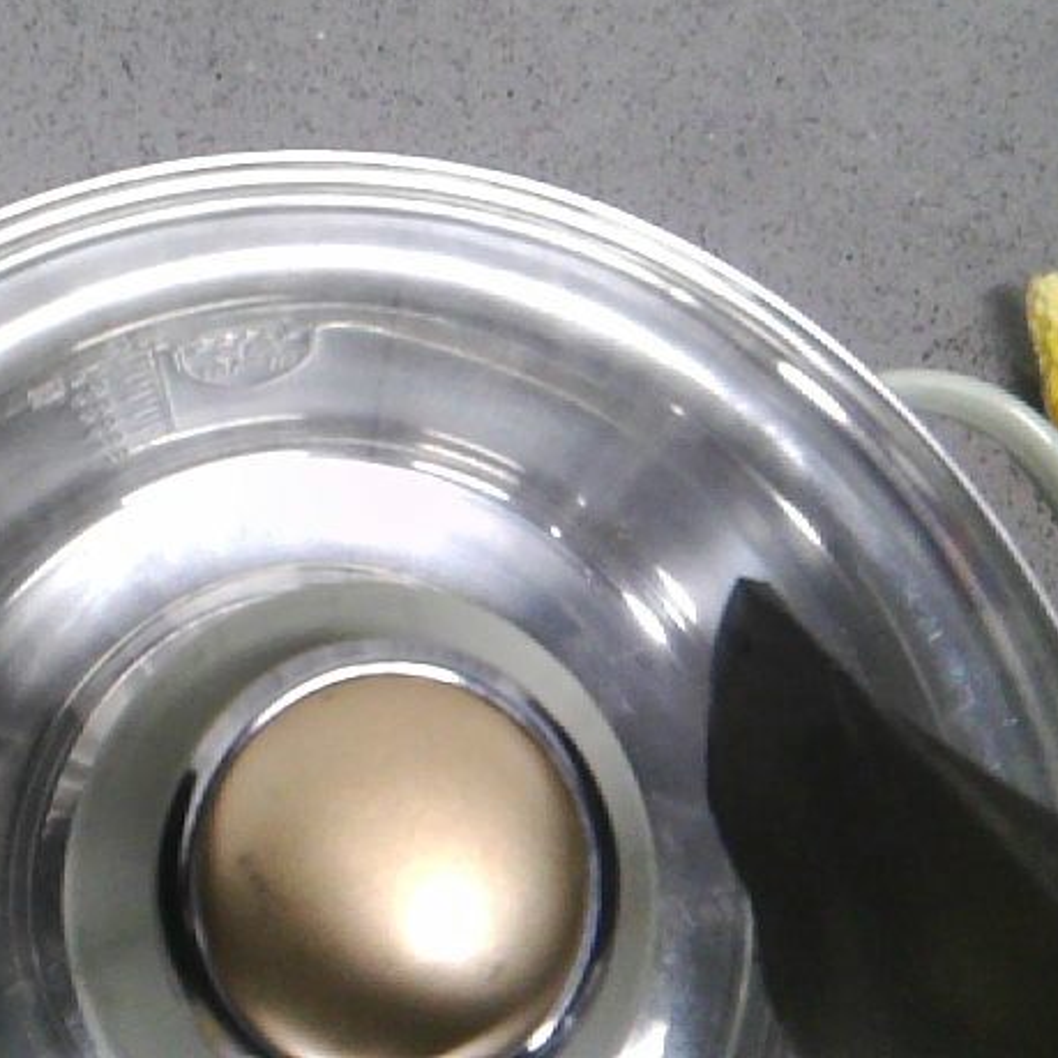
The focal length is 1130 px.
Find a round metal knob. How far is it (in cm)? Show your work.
Position in the image: (395, 844)
Opposite edges: (194, 865), (591, 865)
Apparent span = 591 - 194 = 397 px
Actual span ≈ 3.9 cm
Distance = focal length · actual span / apparent span = 1130 · 3.9 / 397 = 11.1 cm
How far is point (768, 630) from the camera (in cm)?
9.8
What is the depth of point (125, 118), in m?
0.369
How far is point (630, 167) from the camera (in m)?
0.379
